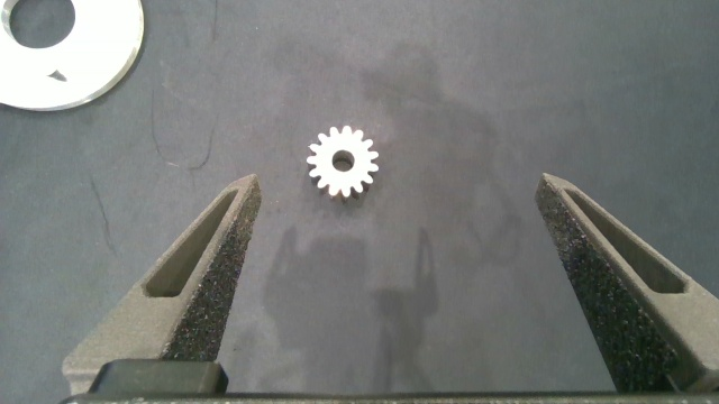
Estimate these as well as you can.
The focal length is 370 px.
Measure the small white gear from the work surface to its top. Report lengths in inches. roughly 1.2 in
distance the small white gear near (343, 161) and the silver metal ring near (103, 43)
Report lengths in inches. roughly 7.9 in
